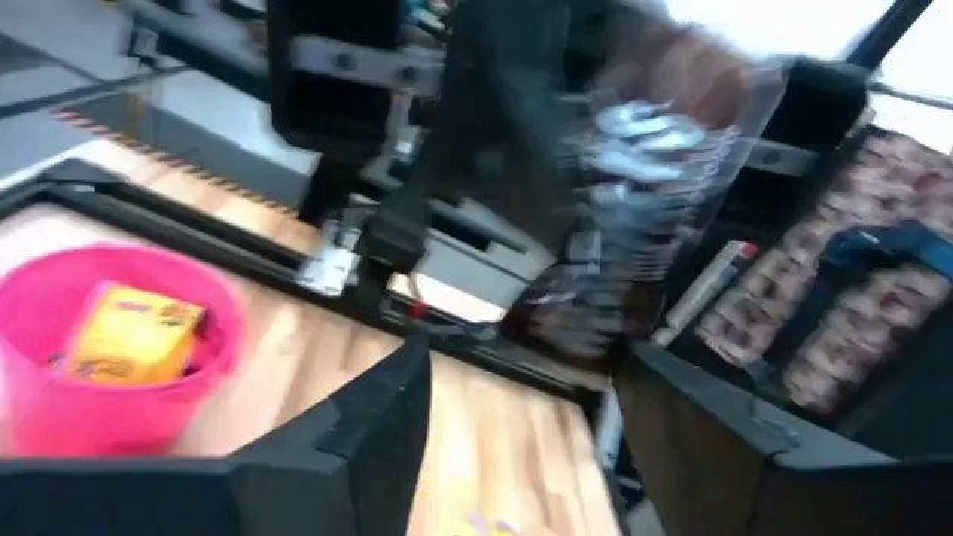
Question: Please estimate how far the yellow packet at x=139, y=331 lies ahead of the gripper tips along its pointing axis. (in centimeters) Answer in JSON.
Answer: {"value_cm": 23.7}

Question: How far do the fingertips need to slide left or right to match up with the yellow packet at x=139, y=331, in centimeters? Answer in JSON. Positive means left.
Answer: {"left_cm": 27.7}

